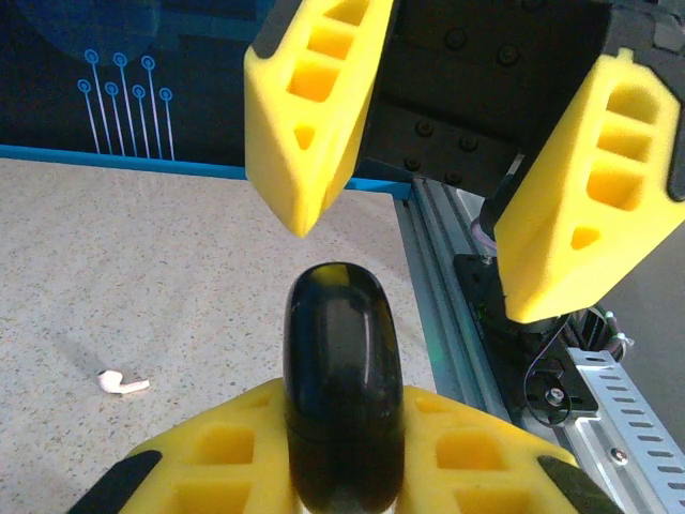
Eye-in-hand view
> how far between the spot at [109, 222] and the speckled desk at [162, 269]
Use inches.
4.4 in
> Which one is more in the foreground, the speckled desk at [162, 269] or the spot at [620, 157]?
the spot at [620, 157]
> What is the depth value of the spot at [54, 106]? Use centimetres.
58.3 cm
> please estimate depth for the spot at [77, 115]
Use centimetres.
59.0 cm
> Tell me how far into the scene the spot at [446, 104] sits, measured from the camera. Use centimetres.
13.8 cm
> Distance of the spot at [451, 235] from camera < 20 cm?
nope
